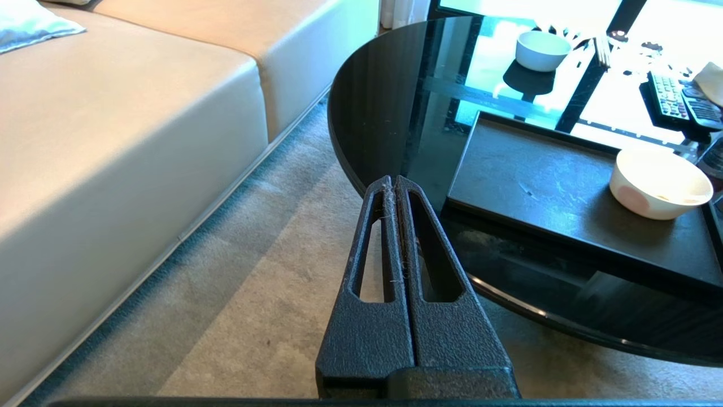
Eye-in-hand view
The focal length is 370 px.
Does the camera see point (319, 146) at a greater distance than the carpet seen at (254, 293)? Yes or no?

Yes.

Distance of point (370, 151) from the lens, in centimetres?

59.3 centimetres.

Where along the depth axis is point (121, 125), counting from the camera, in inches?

24.9 inches.

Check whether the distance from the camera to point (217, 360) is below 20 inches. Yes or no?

No.

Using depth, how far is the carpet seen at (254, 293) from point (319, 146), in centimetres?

58.3 centimetres.

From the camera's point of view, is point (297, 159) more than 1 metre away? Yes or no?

Yes.

